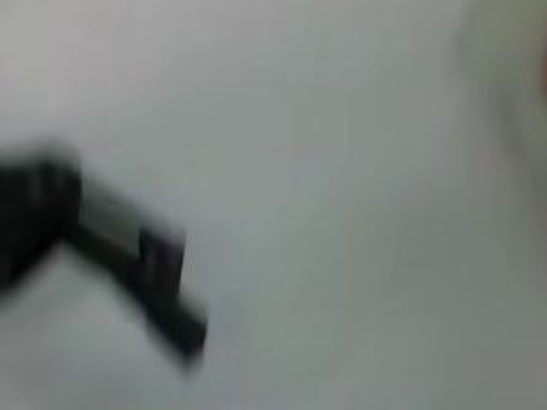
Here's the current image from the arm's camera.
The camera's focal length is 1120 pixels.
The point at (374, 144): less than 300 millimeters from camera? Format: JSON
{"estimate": false}
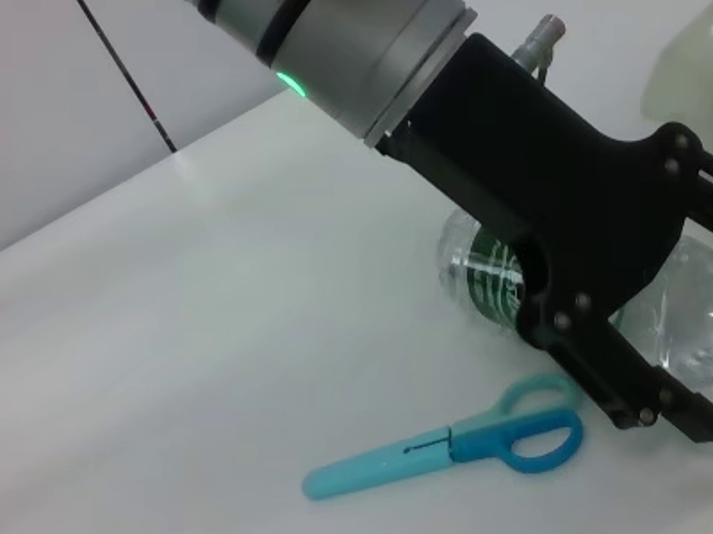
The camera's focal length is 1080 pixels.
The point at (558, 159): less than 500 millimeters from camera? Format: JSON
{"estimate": true}
